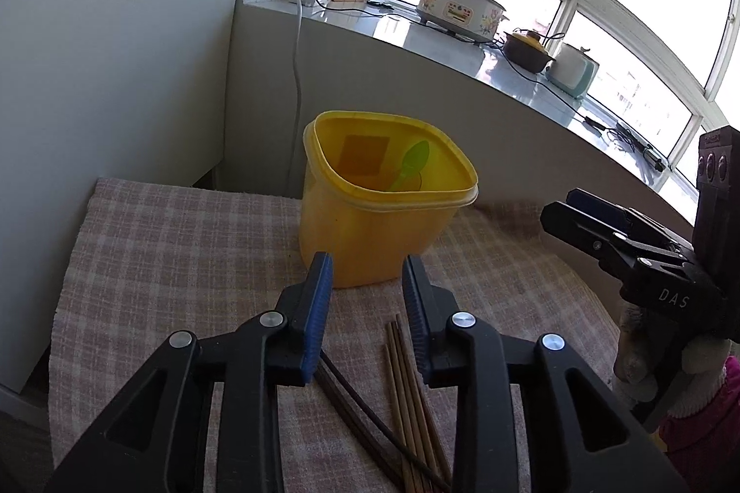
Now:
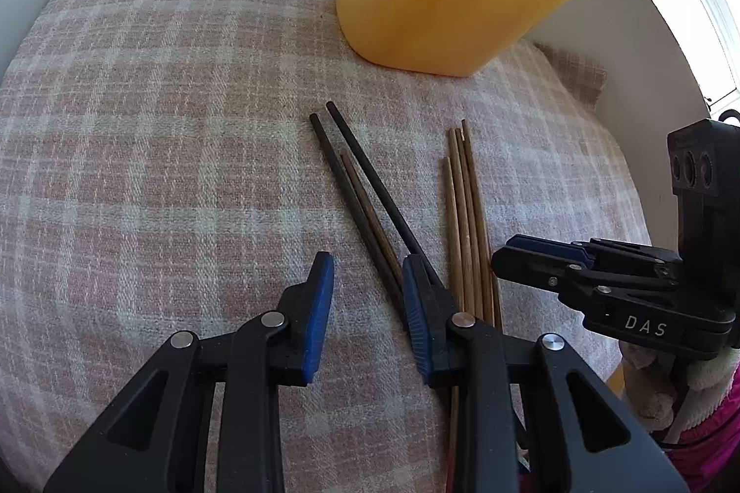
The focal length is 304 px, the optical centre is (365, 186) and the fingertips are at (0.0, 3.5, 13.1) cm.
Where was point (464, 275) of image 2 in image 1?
[402, 416]
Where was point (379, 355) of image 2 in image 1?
[350, 464]
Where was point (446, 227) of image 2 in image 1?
[387, 388]
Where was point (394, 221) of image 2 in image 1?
[349, 391]
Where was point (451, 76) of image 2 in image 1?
[388, 280]
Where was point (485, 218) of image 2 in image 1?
[414, 376]
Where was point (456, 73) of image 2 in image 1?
[389, 280]
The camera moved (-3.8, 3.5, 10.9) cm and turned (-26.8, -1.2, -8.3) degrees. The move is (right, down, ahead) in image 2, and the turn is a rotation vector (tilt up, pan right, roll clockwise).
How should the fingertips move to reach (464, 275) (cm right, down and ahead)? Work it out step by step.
In image 1: (402, 416)
Lens distortion: too large to triangulate
Depth by eye ≈ 14.6 cm
Right of the camera ≈ 5.1 cm
Down from the camera ≈ 4.6 cm
Offset = (right, down, depth) - fingertips = (5.1, 4.6, 14.6) - (0.0, 3.5, 13.1) = (5.1, 1.1, 1.5) cm
Between the fingers? no
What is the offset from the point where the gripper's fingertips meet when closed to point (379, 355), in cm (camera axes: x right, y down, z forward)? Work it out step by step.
In image 1: (350, 464)
Lens distortion: too large to triangulate
Depth by eye ≈ 12.3 cm
Right of the camera ≈ 0.6 cm
Down from the camera ≈ 7.7 cm
Offset = (right, down, depth) - fingertips = (0.6, 7.7, 12.3) - (0.0, 3.5, 13.1) = (0.6, 4.2, -0.8) cm
Between the fingers? no
